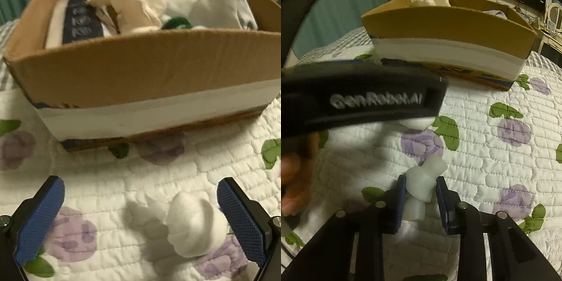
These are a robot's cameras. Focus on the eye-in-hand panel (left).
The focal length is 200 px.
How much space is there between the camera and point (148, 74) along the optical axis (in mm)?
105

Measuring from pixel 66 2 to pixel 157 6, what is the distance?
8.4 cm

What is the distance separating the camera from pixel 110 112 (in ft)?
0.416

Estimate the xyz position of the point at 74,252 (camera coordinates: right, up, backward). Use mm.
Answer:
(-48, -84, -128)

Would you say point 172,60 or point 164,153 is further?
point 164,153

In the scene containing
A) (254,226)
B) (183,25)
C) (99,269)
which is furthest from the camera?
(183,25)

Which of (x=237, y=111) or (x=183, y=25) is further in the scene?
(x=237, y=111)

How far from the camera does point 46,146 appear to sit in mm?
174

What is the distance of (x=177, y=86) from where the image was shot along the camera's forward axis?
11.9 centimetres

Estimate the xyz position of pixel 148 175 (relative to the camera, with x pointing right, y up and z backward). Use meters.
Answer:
(0.007, -0.029, -0.170)

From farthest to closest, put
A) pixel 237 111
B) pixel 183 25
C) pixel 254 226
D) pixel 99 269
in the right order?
pixel 237 111, pixel 183 25, pixel 99 269, pixel 254 226

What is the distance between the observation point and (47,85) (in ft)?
0.312

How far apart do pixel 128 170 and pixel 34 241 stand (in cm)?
10.7

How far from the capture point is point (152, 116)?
14.1cm

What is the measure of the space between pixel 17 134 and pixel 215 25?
21.5cm

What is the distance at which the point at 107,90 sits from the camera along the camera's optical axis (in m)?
0.108

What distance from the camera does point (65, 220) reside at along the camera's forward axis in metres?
0.141

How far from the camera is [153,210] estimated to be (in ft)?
0.503

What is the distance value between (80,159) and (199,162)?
105mm

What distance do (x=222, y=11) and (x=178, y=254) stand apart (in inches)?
8.08

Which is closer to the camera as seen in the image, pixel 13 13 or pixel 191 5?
pixel 191 5

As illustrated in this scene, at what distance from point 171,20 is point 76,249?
199mm

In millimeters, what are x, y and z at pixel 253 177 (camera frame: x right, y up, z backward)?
(103, -36, -164)
